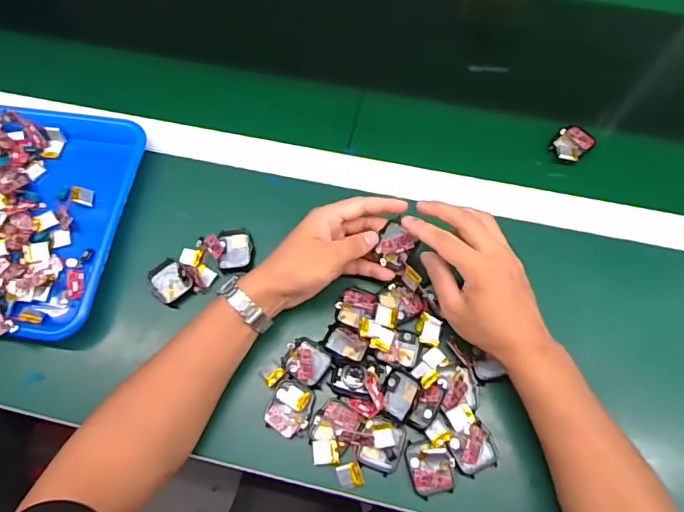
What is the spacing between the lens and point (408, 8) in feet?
3.05

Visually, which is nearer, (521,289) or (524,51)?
(521,289)

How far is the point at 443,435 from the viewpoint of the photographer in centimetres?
41.6

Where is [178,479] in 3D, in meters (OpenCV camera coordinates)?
(-0.352, 0.482, 1.036)

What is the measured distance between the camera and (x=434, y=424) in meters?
0.43

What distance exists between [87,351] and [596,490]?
18.29 inches

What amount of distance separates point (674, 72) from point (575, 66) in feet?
1.35

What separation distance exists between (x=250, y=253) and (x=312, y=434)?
0.19 m

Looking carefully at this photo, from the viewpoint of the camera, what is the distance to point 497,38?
1036 mm

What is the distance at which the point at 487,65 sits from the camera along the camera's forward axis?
3.509 feet

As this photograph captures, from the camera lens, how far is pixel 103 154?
53.2 centimetres

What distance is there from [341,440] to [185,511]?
2.612 feet

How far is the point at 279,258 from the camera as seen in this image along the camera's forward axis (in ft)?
1.39

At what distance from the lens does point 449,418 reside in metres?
0.43

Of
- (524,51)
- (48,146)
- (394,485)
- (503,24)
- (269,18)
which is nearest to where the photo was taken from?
(394,485)

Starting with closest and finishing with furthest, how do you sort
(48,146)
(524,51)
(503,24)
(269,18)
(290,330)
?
(290,330), (48,146), (269,18), (503,24), (524,51)

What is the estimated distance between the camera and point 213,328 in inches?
16.10

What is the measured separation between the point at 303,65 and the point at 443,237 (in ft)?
1.90

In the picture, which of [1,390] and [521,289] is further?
[1,390]

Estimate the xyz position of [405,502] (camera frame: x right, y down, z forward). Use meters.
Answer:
(0.055, 0.212, 0.413)

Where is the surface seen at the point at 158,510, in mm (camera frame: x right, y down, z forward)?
(-381, 530, 1002)

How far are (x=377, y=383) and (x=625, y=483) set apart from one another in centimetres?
20.2

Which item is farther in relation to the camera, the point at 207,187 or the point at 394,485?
the point at 207,187
